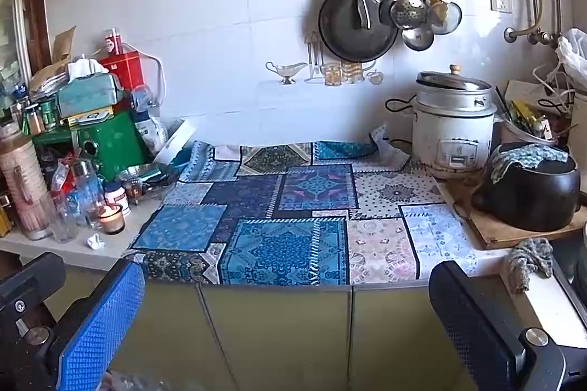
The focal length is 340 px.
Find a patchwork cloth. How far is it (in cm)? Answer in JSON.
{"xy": [298, 251], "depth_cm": 67.0}
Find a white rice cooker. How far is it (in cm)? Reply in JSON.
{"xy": [453, 107], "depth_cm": 76.6}
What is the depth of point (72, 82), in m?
0.874
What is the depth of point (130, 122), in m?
0.989
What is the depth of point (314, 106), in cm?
106.6
